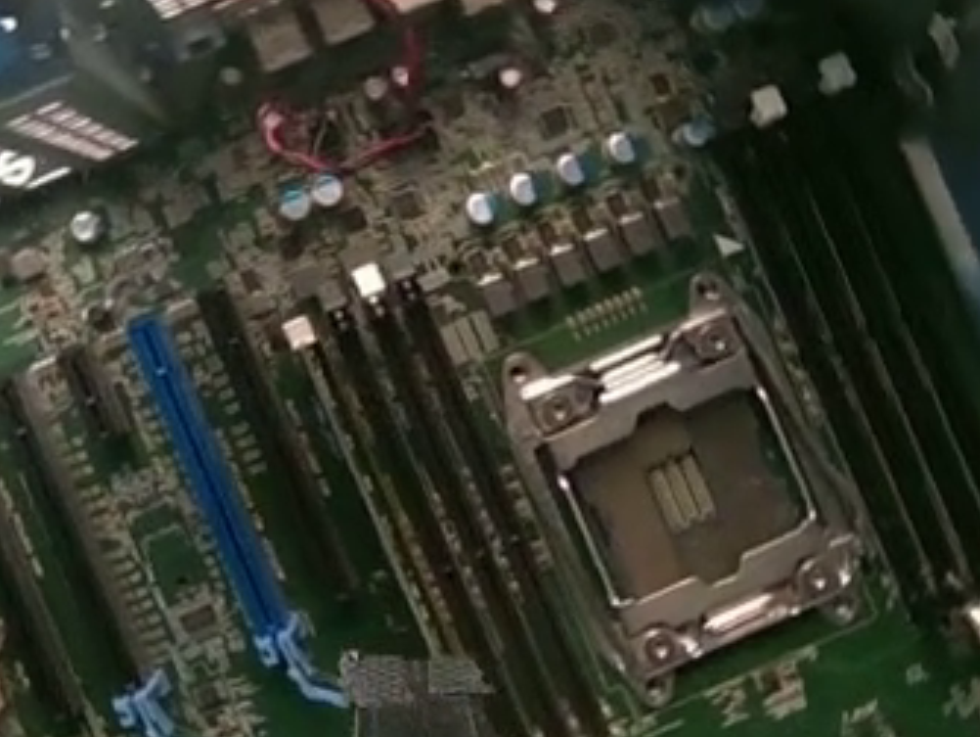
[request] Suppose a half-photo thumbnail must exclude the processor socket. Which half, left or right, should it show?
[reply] left
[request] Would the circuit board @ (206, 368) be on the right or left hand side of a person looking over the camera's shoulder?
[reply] left
